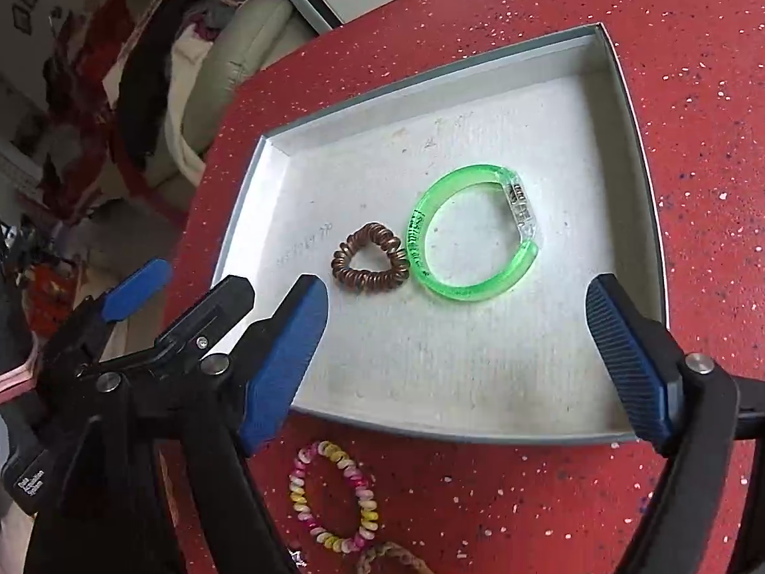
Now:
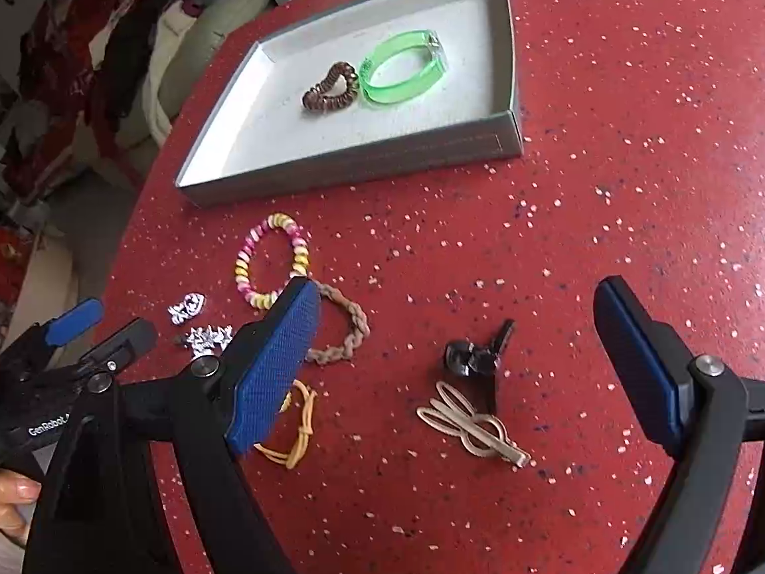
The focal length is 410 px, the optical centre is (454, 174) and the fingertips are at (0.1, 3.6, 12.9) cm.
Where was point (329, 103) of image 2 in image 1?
[368, 282]
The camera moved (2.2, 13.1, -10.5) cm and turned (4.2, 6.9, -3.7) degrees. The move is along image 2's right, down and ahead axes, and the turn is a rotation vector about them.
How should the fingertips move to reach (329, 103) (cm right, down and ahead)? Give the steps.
Same point in image 1: (368, 282)
Lens distortion: small
Corrected for the turn = (368, 282) rotated by (-4.2, -6.9, 3.7) degrees = (304, 311)
Parallax in y = 311 - 103 = 208 px
Pixels from centre = 311 - 174 = 137 px
Depth = (focal length * move down - pixels from centre * move ahead) / parallax = (410 * 13.1 - 137 * (-10.5)) / 208 = (5371 - (-1438.5)) / 208 = 6809.5 / 208 = 32.7 cm
Right of the camera ~ -10.4 cm
Down from the camera ~ -5.9 cm
Offset = (right, down, depth) - fingertips = (-10.4, -5.9, 32.7) - (0.1, 3.6, 12.9) = (-10.5, -9.5, 19.8) cm
Would the fingertips close on that exact spot? no
